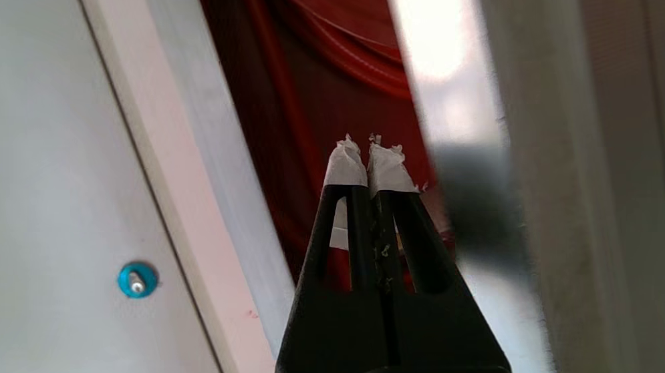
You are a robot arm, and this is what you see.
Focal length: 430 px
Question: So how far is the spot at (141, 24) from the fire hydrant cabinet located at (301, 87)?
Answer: roughly 19.9 centimeters

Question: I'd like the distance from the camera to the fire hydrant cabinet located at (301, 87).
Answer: roughly 47.1 centimeters

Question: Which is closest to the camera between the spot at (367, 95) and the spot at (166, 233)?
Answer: the spot at (367, 95)

